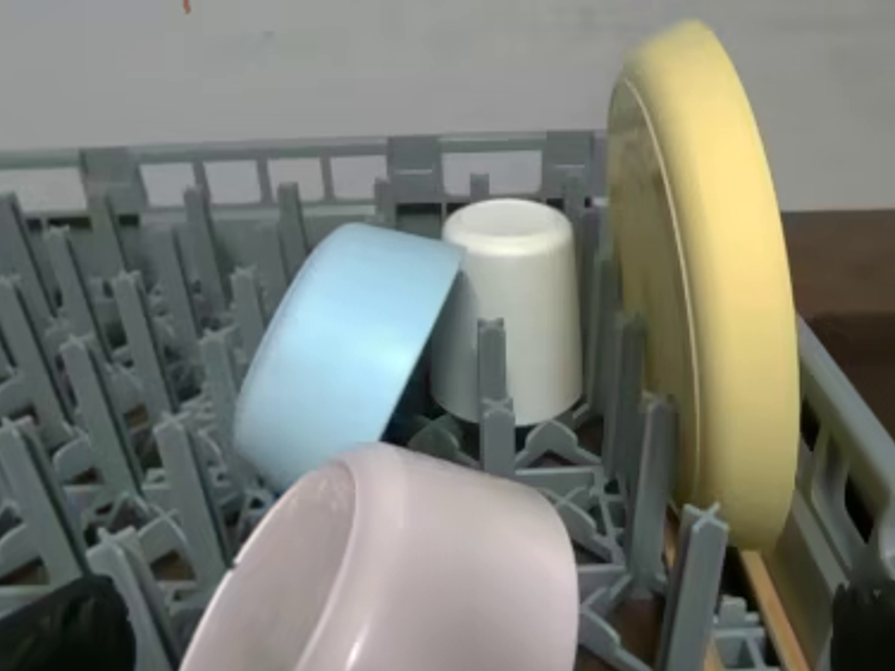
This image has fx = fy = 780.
Prompt: If you want to line up with the blue bowl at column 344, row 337, is it a left or a right move?
Response: Left

Prompt: Distance the end effector must still advance to come level with the blue bowl?
Response: 15.9 centimeters

